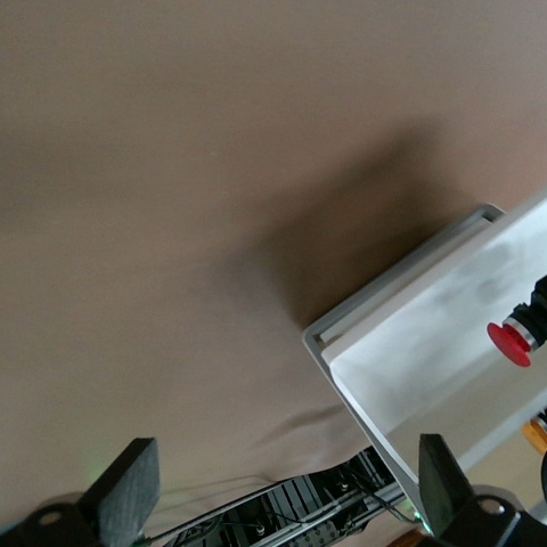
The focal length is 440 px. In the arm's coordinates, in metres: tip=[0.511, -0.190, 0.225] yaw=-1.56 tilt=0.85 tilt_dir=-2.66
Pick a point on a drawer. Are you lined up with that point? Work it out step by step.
Drawer: at (430, 343)
Spot straight below the gripper: (148, 158)
Error right in the image ≈ 0.202 m
Error up in the image ≈ -0.224 m
Image right, in the arm's axes = (cos(yaw), sin(yaw)) = (cos(-1.56), sin(-1.56)) = (0.011, -1.000)
Image up, in the arm's axes = (-sin(yaw), cos(yaw)) = (1.000, 0.011)
Move = error right * image right + error up * image up = 0.202 * (0.011, -1.000) + (-0.224) * (1.000, 0.011) = (-0.222, -0.204) m
Target = tip + move = (0.511, -0.190) + (-0.222, -0.204) = (0.289, -0.394) m
Length of the move = sqrt((-0.222)^2 + (-0.204)^2) = 0.301 m
Lined up (within 0.02 m)? 0.301 >= 0.02, so no
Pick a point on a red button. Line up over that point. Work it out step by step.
Red button: at (512, 343)
Spot straight below the gripper: (148, 158)
Error right in the image ≈ 0.216 m
Error up in the image ≈ -0.145 m
Image right, in the arm's axes = (cos(yaw), sin(yaw)) = (cos(-1.56), sin(-1.56)) = (0.011, -1.000)
Image up, in the arm's axes = (-sin(yaw), cos(yaw)) = (1.000, 0.011)
Move = error right * image right + error up * image up = 0.216 * (0.011, -1.000) + (-0.145) * (1.000, 0.011) = (-0.143, -0.218) m
Target = tip + move = (0.511, -0.190) + (-0.143, -0.218) = (0.368, -0.408) m
Length of the move = sqrt((-0.143)^2 + (-0.218)^2) = 0.261 m
Already lined up (within 0.02 m)? 0.261 >= 0.02, so no
